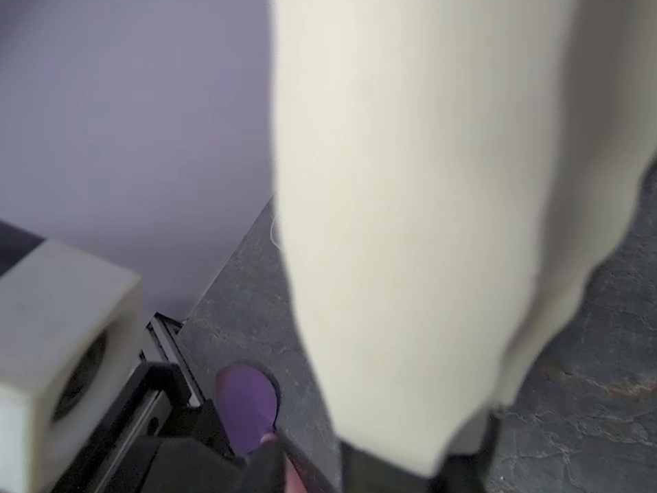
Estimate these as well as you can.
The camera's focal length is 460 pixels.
**Question:** between pixel (x=198, y=373) and pixel (x=114, y=334) which is further from camera
Answer in a sentence.
**Answer:** Comparing how far pixel (x=198, y=373) and pixel (x=114, y=334) are from the camera, the farther is pixel (x=198, y=373).

**Question:** Order pixel (x=147, y=452) and pixel (x=122, y=78) by distance to the camera: which is closest? Answer in a sentence.
**Answer:** Of the two, pixel (x=147, y=452) and pixel (x=122, y=78), the one nearest the camera is pixel (x=147, y=452).

**Question:** What's the straight distance from pixel (x=63, y=200) over to pixel (x=114, y=334)? Answer in a sentence.
**Answer:** Taking depth into account, pixel (x=63, y=200) and pixel (x=114, y=334) are 56.4 cm apart.

**Question:** In three-dimensional space, how far apart are pixel (x=122, y=78) and pixel (x=180, y=95)? Answer in a sentence.
**Answer:** The estimated distance from pixel (x=180, y=95) to pixel (x=122, y=78) is 7.1 cm.

**Question:** What distance separates pixel (x=63, y=200) from the camera? Answer in a sentence.
**Answer:** From the lens, pixel (x=63, y=200) is about 58.5 cm away.

**Question:** Which has the larger depth value, pixel (x=13, y=308) or pixel (x=180, y=95)? Answer in a sentence.
**Answer:** Looking at pixel (x=13, y=308) and pixel (x=180, y=95), the one further back is pixel (x=180, y=95).

**Question:** How far is it from pixel (x=147, y=452) over to pixel (x=13, y=308)? Answer in a sentence.
**Answer:** The 3D distance between pixel (x=147, y=452) and pixel (x=13, y=308) comes to 7.6 cm.

